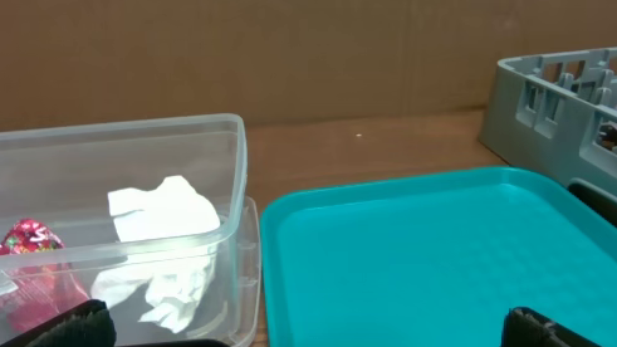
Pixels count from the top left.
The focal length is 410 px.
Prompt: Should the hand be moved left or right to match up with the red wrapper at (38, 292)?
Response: Left

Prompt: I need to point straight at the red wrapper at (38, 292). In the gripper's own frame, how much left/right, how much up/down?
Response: Left: 0.155 meters / down: 0.089 meters

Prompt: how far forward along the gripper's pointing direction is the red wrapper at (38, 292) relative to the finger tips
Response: ~0.109 meters

